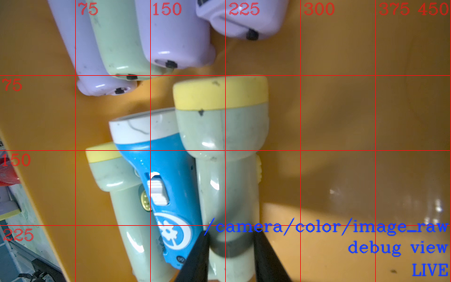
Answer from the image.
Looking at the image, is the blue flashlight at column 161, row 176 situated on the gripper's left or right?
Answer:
left
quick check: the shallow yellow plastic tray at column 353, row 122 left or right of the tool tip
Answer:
right
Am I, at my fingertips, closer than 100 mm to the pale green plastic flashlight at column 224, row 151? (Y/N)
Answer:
Y
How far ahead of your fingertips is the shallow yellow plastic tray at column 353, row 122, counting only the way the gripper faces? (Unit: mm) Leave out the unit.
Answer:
17
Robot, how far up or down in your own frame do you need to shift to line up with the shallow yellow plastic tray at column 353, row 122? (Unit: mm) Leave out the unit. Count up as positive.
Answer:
+61
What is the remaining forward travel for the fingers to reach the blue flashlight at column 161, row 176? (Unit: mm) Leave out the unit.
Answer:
10
